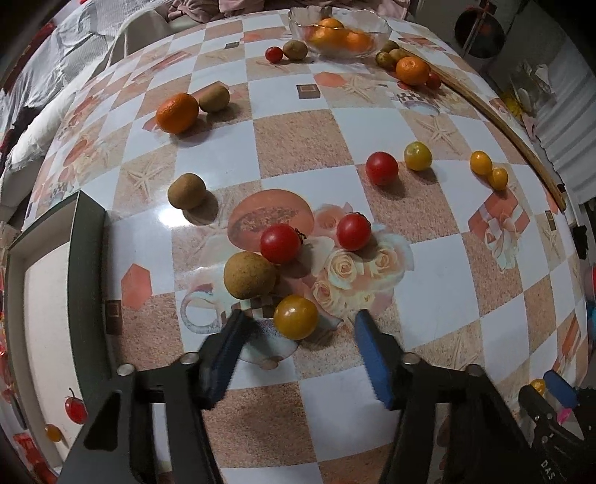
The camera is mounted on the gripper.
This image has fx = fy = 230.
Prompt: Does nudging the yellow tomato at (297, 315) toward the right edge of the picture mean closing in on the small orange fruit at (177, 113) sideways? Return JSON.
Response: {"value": "no"}

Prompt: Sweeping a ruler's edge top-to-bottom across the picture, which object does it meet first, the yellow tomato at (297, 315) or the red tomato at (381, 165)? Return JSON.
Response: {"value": "the red tomato"}

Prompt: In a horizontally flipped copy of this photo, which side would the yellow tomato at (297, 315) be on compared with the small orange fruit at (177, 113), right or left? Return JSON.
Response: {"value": "left"}

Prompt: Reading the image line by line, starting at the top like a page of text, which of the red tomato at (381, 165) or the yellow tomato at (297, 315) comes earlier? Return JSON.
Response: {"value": "the red tomato"}

